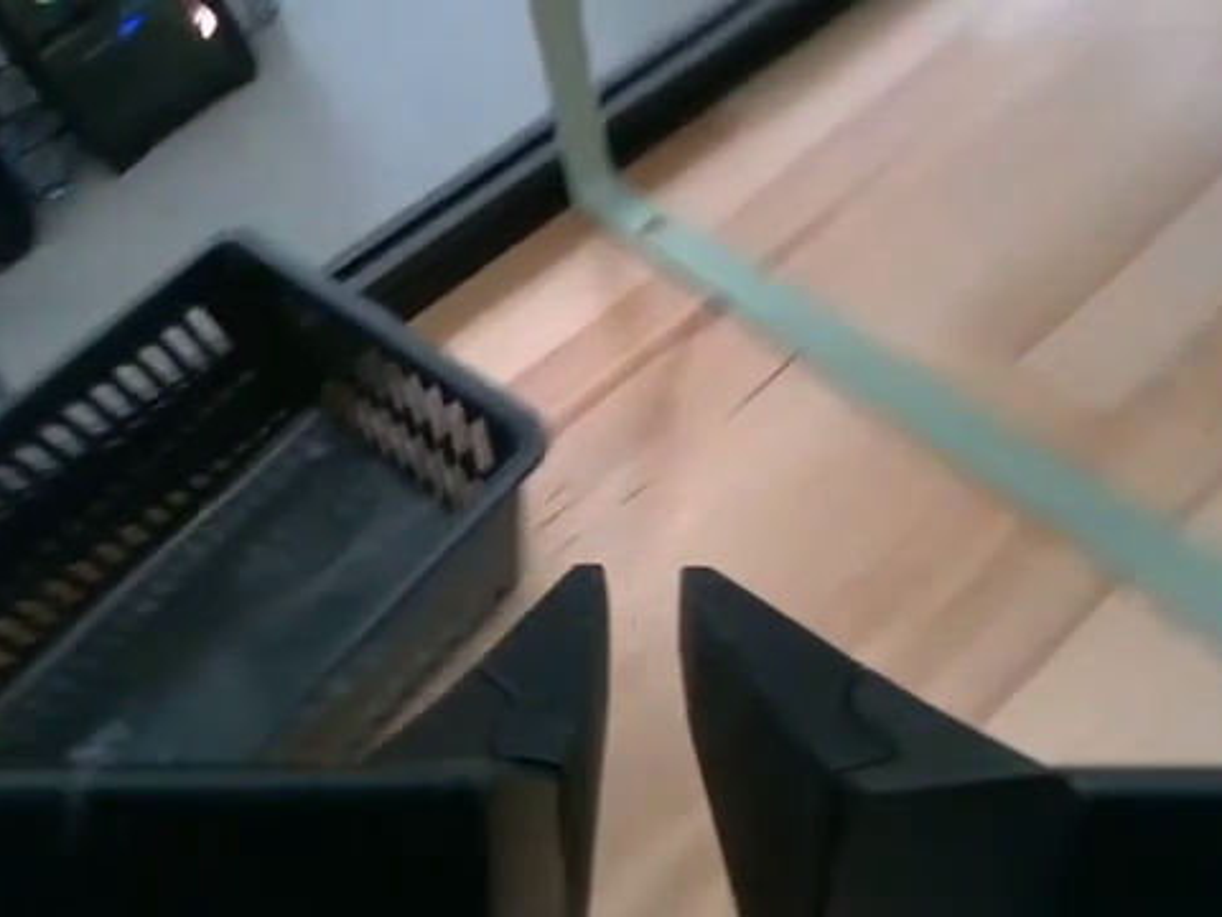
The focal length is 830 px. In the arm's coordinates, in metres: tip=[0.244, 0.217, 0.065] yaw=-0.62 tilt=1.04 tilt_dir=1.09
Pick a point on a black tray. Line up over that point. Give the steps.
Black tray: pixel (156, 574)
Going straight down, the gripper lands at: (711, 776)
Offset right in the image ≈ -0.141 m
Offset up in the image ≈ 0.062 m
Image right, in the arm's axes = (cos(yaw), sin(yaw)) = (cos(-0.62), sin(-0.62)) = (0.814, -0.581)
Image up, in the arm's axes = (-sin(yaw), cos(yaw)) = (0.581, 0.814)
Move = offset right × image right + offset up × image up = -0.141 × (0.814, -0.581) + 0.062 × (0.581, 0.814) = (-0.079, 0.132) m
Target = tip + move = (0.244, 0.217) + (-0.079, 0.132) = (0.165, 0.349) m
Distance to move = √((-0.079)² + 0.132²) = 0.154 m
Lined up before the move (within 0.02 m)? 0.154 ≥ 0.02, so no
